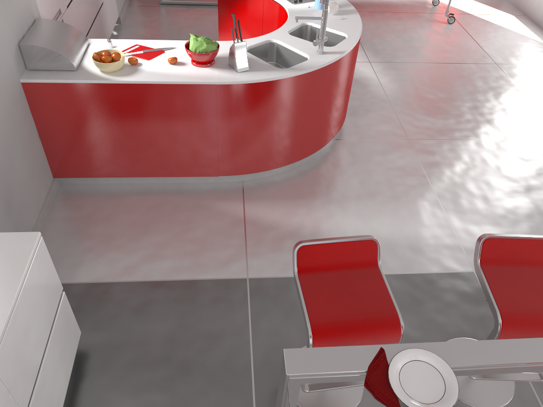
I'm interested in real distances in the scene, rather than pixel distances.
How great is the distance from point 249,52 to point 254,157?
30.2 inches

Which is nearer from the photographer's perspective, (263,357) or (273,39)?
(263,357)

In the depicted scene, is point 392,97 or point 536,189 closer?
point 536,189

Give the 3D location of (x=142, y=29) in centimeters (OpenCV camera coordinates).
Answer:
(-154, -208, 561)

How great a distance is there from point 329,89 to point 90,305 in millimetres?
2205

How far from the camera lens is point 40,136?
3190mm

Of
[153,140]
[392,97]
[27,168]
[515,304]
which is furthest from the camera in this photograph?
[392,97]

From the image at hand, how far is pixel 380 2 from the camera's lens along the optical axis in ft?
22.0

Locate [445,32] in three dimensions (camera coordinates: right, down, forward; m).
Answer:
(2.23, -2.19, 6.03)

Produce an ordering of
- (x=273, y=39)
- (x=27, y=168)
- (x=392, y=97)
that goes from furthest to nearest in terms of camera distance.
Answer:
(x=392, y=97), (x=273, y=39), (x=27, y=168)

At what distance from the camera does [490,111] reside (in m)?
4.65

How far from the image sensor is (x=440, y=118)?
4491 millimetres

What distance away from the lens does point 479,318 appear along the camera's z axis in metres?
2.84

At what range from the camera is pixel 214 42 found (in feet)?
10.1

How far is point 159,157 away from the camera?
3.38 m

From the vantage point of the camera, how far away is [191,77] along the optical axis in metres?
3.03

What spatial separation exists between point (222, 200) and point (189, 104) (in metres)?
0.76

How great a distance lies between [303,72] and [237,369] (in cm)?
194

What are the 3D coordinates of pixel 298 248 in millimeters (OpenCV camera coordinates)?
(120, 196, 2059)

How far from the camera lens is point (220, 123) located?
10.6 feet

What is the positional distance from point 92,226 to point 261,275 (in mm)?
1226

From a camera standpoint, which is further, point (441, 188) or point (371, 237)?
point (441, 188)

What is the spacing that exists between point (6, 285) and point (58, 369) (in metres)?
0.60
